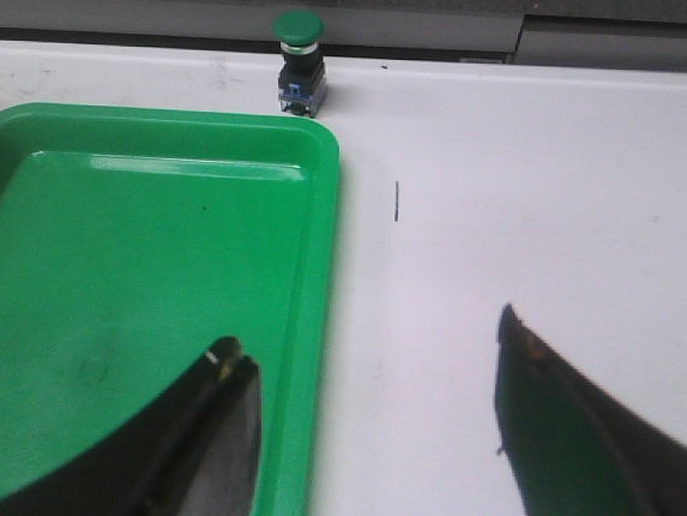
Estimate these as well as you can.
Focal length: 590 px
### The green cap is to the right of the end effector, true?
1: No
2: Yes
1

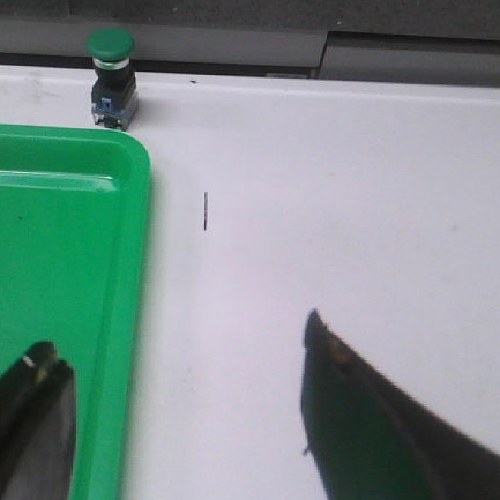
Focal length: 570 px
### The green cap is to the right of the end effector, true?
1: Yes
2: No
2

